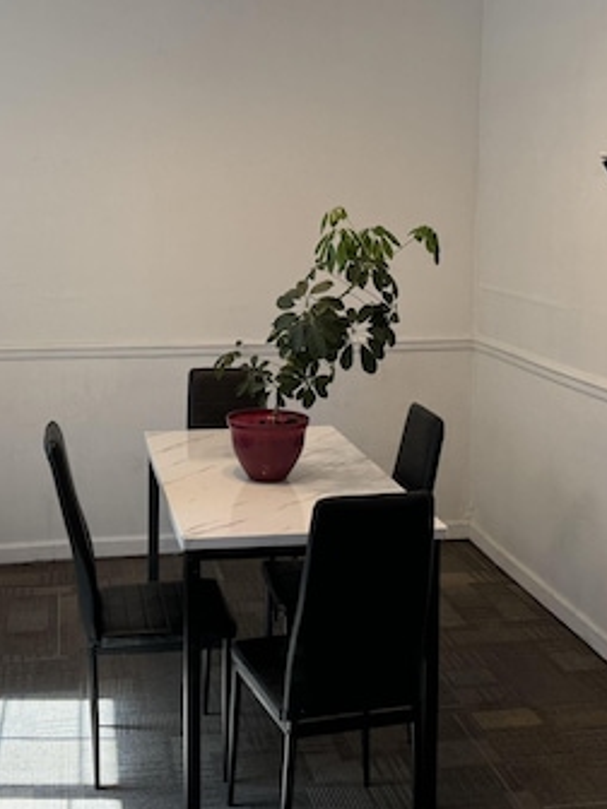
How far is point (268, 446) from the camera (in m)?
2.86
